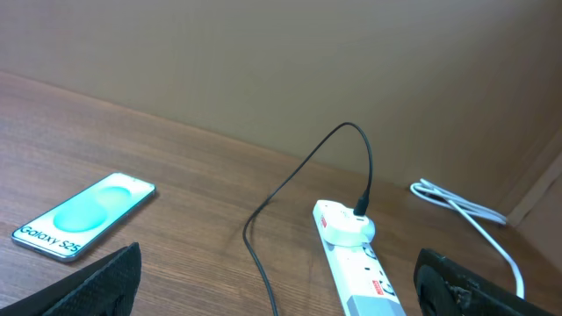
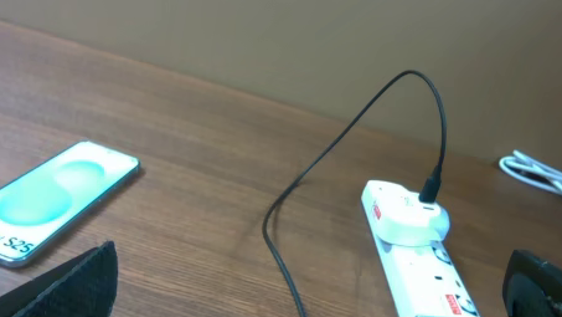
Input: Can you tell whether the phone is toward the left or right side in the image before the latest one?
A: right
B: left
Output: B
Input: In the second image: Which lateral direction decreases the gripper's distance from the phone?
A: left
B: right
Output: A
